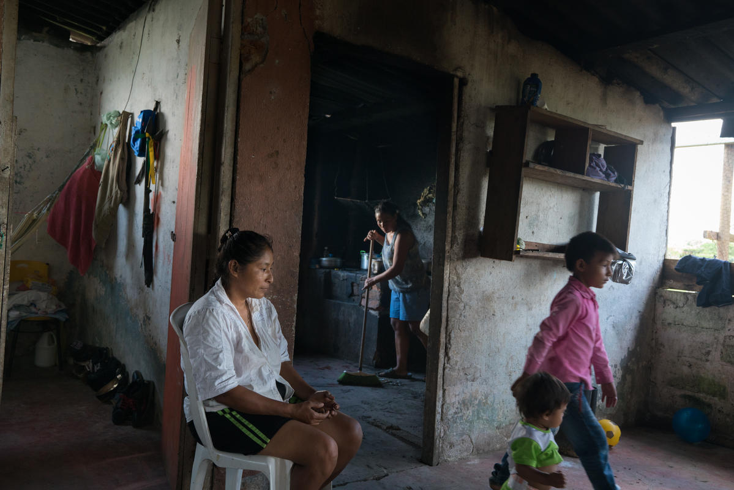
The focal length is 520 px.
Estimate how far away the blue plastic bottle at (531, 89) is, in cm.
341.0
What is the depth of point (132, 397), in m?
3.582
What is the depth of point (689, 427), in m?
4.156
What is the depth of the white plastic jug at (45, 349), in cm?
497.7
